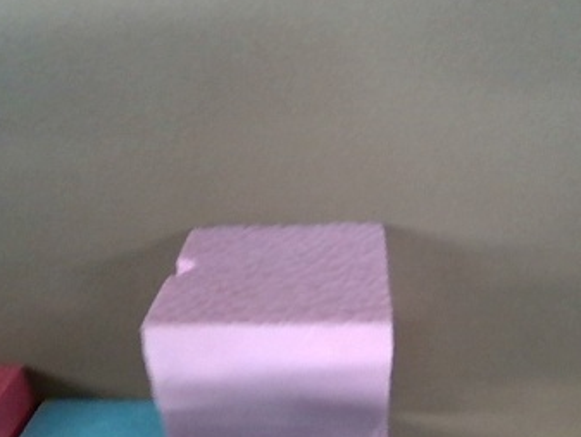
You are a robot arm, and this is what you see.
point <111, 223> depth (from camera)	0.213 metres.
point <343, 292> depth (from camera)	0.169 metres.
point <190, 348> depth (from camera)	0.159 metres.
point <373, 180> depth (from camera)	0.200 metres.
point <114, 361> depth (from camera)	0.234 metres.
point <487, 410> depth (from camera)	0.228 metres.
